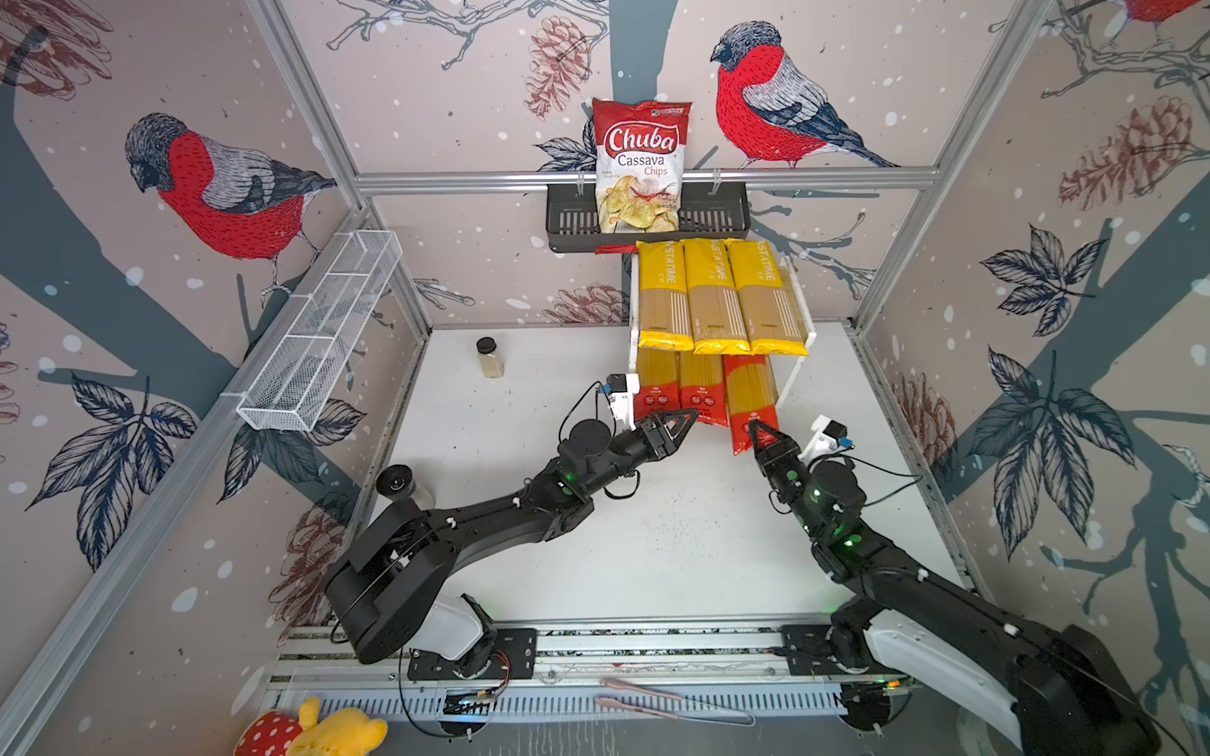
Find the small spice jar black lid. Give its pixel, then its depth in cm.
(492, 364), 108.9 cm
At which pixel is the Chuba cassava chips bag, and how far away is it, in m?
(632, 200), 0.890 m
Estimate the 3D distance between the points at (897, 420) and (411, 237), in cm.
123.6
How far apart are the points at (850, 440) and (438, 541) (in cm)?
61.4
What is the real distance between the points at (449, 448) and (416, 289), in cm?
45.0
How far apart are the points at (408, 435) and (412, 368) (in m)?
0.250
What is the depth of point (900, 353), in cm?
111.4
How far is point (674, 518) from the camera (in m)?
0.897
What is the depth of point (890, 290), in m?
1.154
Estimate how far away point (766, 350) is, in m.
0.719
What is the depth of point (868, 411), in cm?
106.3
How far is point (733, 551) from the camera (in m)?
0.857
